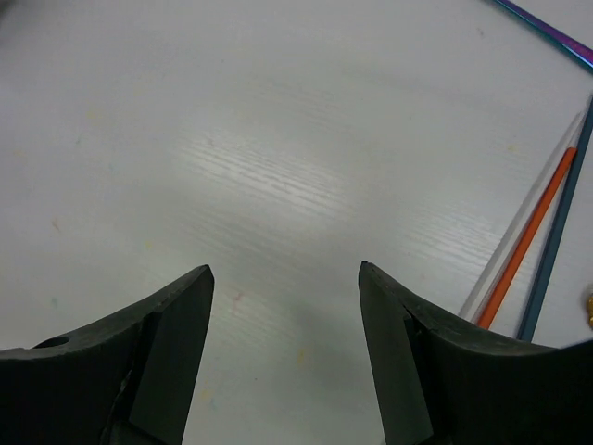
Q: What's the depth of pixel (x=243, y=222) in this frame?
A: about 24.1 cm
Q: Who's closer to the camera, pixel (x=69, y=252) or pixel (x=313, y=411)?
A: pixel (x=313, y=411)
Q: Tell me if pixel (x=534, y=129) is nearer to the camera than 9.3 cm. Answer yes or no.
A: no
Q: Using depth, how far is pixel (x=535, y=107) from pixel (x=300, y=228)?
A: about 15.9 cm
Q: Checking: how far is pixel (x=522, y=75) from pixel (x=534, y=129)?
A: about 3.4 cm
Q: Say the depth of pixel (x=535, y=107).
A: about 21.7 cm
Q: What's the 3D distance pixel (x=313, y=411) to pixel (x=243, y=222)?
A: about 12.6 cm
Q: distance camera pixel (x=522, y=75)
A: about 22.0 cm
